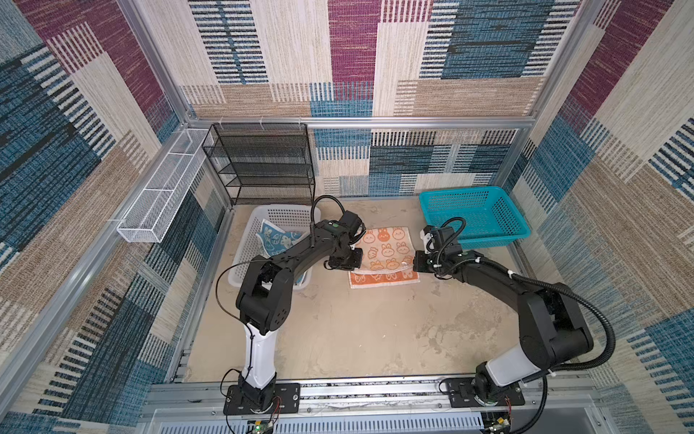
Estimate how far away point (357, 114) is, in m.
0.96
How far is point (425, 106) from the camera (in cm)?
94.4
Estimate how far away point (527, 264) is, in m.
1.03
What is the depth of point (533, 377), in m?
0.56
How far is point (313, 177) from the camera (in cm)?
113.1
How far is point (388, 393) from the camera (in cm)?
76.6
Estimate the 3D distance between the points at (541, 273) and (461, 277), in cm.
50.3
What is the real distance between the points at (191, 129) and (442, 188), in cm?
101.8
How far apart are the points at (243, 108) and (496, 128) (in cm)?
90.8
